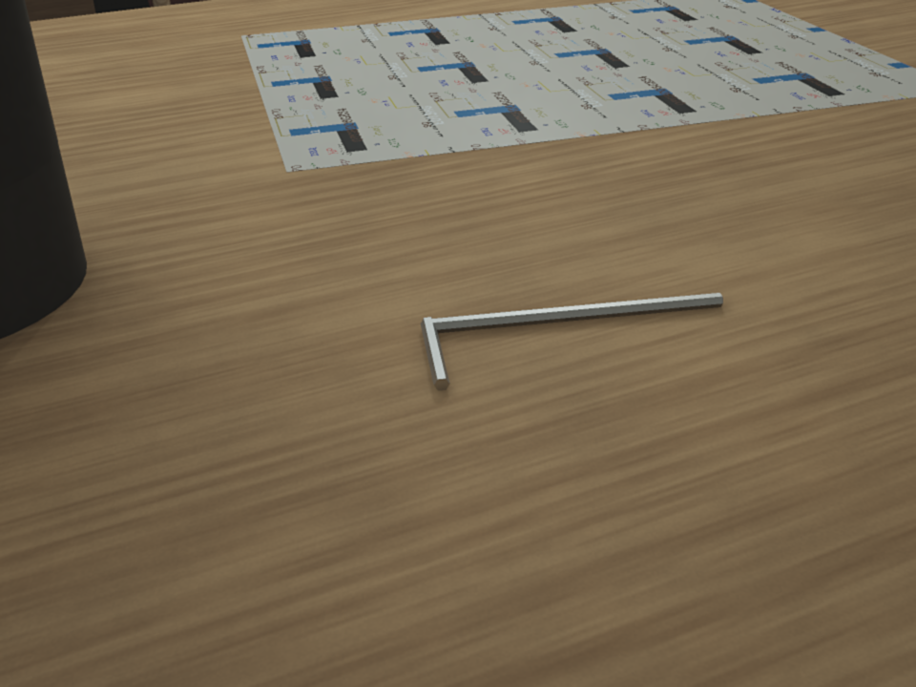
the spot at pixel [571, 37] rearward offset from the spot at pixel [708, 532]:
329 millimeters
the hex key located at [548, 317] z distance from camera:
278 millimeters
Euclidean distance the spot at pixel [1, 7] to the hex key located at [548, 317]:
162 millimeters
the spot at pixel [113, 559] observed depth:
203 millimeters
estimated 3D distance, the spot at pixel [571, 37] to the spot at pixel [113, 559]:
410 millimeters
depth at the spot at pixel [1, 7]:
258 millimeters
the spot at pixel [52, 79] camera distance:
493 millimeters
